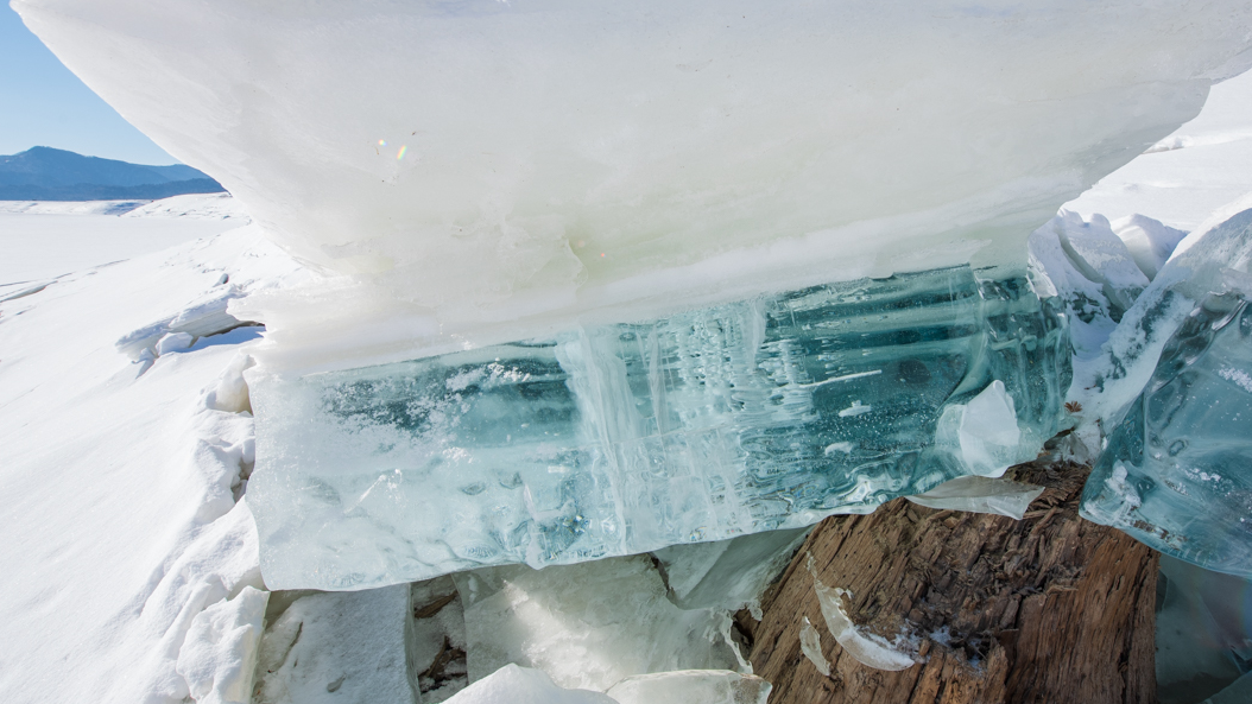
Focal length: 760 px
the blue ice block located at (655, 430) tip-to-tip length (cm): 110
